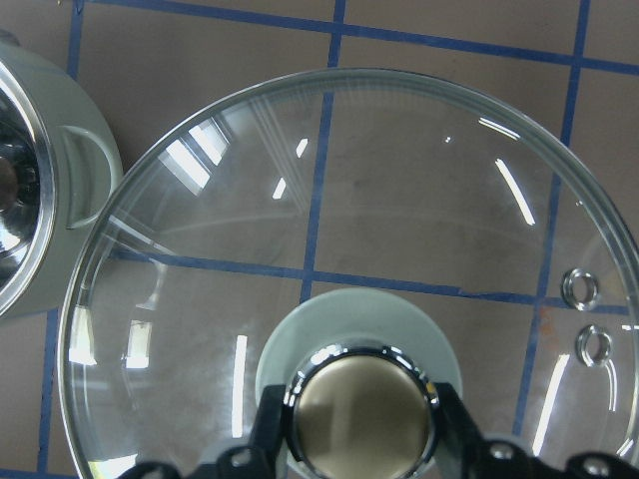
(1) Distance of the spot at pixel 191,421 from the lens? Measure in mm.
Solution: Maybe 243 millimetres.
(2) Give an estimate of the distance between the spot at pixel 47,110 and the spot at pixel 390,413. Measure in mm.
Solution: Straight line: 308 millimetres.
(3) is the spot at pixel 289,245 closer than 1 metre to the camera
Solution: Yes
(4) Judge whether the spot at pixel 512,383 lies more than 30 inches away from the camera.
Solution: No
